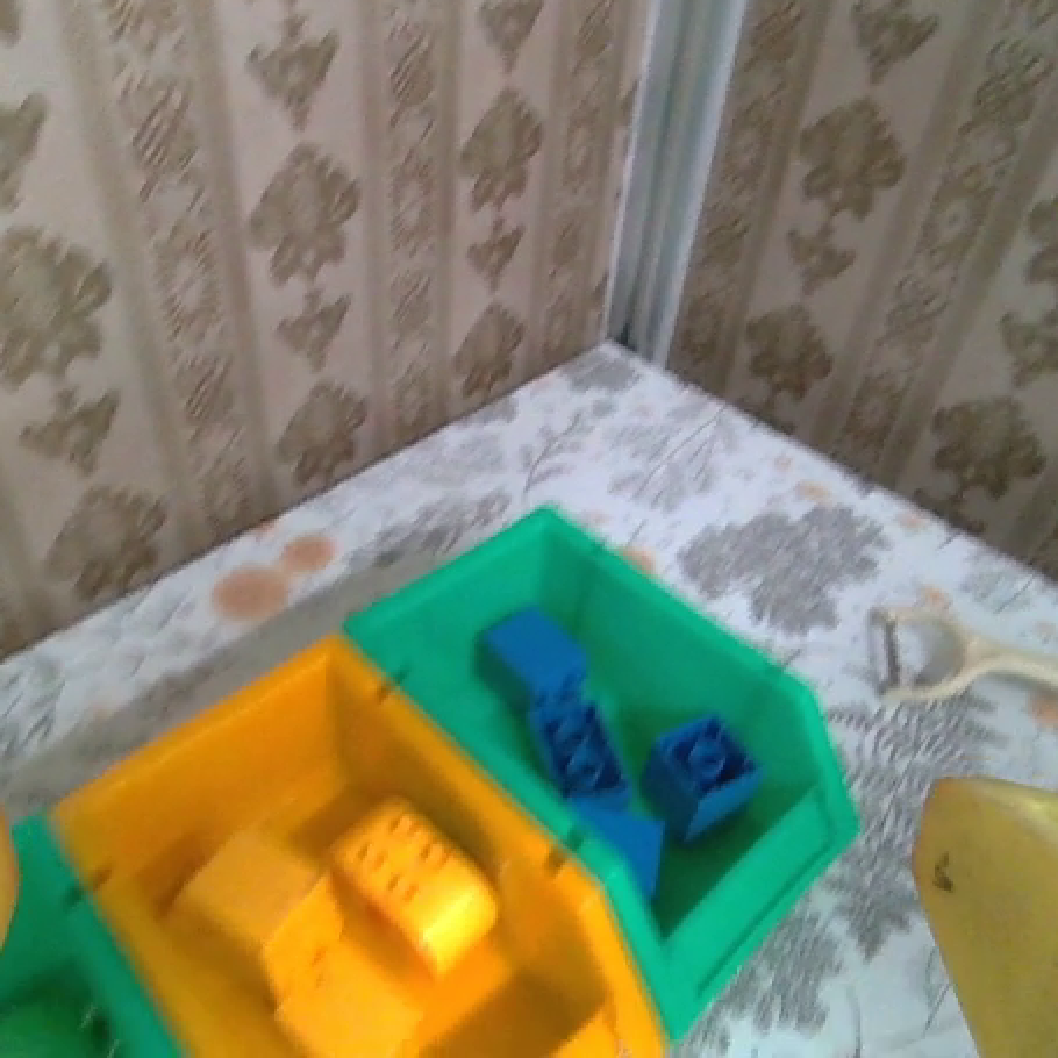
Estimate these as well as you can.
If the orange bin at (315, 882) gets towed away from the middle of the image, which side goes last, left or right? Answer in JSON.
Answer:
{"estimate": "right"}
Does a leftward nudge carry the orange bin at (315, 882) away from the centre or toward the centre of the image? Answer in JSON.
Answer:
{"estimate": "away from the centre"}
